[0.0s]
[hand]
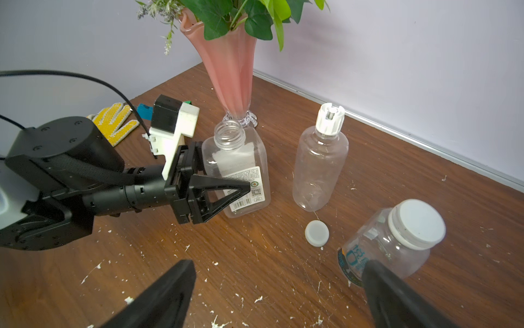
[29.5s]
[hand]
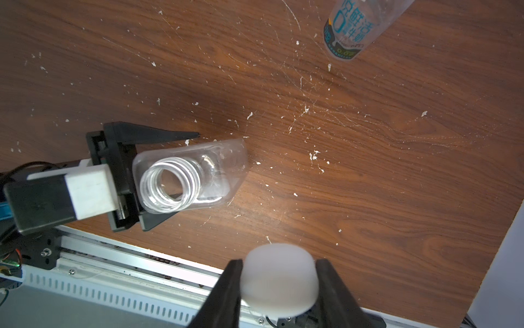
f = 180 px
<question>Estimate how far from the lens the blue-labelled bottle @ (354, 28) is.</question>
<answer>20.0 cm, roughly.</answer>
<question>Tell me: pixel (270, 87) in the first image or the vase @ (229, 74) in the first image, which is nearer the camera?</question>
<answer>The nearer one is the vase @ (229, 74) in the first image.</answer>
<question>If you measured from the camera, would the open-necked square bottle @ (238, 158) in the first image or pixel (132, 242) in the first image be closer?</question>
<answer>The open-necked square bottle @ (238, 158) in the first image.</answer>
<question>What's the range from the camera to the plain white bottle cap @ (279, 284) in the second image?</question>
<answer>8.1 cm or so.</answer>
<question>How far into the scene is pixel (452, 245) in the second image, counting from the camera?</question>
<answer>Pixel (452, 245) in the second image sits about 33.6 cm away.</answer>
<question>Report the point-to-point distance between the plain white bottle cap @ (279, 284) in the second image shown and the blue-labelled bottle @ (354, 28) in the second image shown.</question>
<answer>Estimated: 23.9 cm.</answer>
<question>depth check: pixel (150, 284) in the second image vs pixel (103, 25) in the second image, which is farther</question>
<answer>I'd go with pixel (150, 284) in the second image.</answer>
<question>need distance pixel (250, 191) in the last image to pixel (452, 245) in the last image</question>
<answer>I'd say 38.1 cm.</answer>
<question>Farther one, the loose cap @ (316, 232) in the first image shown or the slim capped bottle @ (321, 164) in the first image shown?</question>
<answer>The loose cap is the more distant one.</answer>
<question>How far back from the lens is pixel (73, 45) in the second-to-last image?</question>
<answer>46.0 cm, roughly.</answer>
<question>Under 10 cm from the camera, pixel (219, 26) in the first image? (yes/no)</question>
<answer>No</answer>
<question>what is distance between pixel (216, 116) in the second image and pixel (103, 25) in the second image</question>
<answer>Around 19.8 cm, point to point.</answer>
